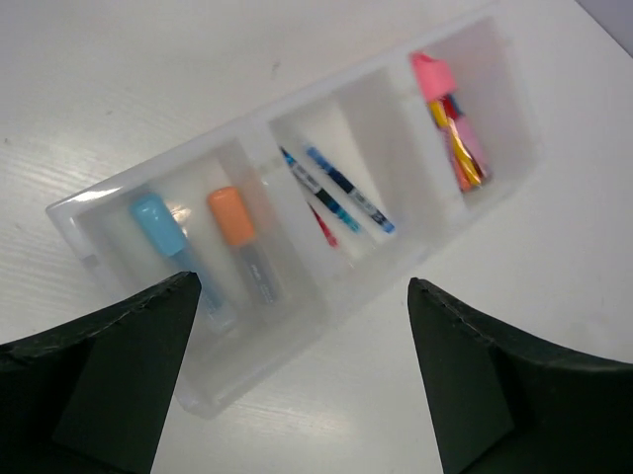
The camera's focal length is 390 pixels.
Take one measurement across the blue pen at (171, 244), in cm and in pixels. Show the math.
Physical span ≈ 12.3 cm
Endpoints: (140, 197), (227, 328)
Apparent span = √((227 − 140)² + (328 − 197)²) = 157 px
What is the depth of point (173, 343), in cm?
12.7
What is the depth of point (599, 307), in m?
0.532
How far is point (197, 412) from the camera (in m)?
0.251
